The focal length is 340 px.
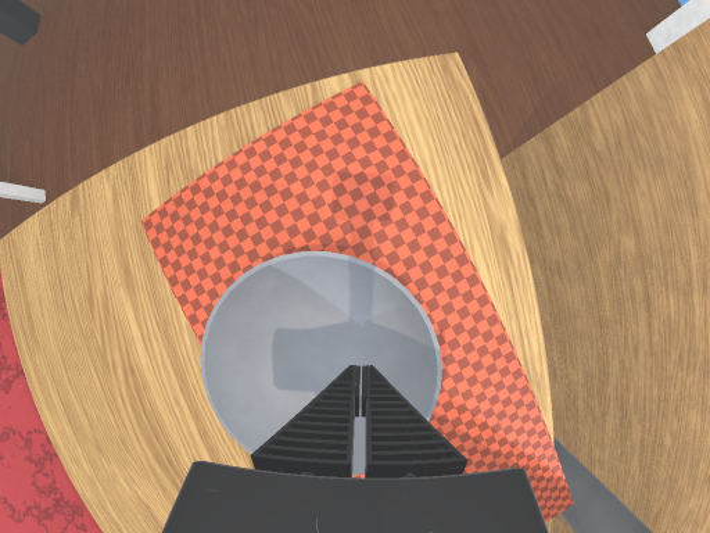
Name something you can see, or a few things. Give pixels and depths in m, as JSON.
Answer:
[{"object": "bowl", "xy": [311, 340], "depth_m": 0.246}]

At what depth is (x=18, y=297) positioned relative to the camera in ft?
0.844

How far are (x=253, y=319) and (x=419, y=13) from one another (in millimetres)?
1164

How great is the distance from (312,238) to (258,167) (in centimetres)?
7.0

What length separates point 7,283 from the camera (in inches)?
10.13

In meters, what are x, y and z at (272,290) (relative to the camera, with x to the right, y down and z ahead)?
(-0.057, 0.017, 0.231)

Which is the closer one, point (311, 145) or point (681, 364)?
point (311, 145)

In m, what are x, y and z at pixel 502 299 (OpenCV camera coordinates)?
(0.116, 0.025, 0.248)

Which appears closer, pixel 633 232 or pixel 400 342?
pixel 400 342

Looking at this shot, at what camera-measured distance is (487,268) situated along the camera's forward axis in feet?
0.812

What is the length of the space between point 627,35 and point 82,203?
6.086 ft

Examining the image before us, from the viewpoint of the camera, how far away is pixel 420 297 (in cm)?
24.7

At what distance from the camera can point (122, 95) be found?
0.943m

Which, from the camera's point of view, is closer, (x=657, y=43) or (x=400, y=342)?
(x=400, y=342)

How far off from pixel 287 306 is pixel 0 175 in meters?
1.892

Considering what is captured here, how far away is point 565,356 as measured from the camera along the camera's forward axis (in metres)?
0.777

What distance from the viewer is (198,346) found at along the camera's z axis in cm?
25.3

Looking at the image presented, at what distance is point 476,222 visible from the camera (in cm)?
24.7
